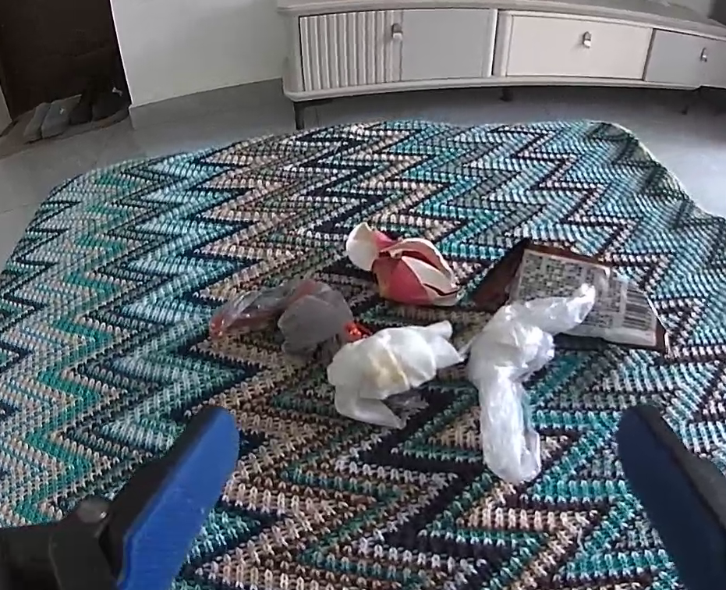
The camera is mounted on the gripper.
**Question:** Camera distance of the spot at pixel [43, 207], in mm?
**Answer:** 381

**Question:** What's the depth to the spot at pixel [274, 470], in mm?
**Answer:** 208

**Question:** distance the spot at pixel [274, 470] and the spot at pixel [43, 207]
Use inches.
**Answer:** 14

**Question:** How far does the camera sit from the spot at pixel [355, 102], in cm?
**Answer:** 148

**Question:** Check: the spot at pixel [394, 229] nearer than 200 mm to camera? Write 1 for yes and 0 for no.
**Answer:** 0

